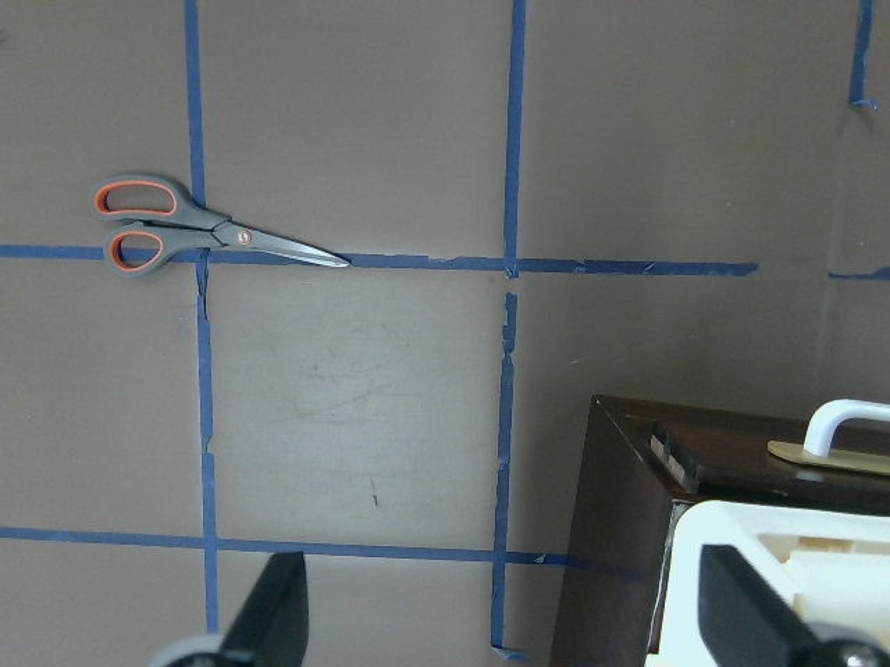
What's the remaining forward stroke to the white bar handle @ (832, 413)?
17.6 cm
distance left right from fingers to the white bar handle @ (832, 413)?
right by 18.8 cm
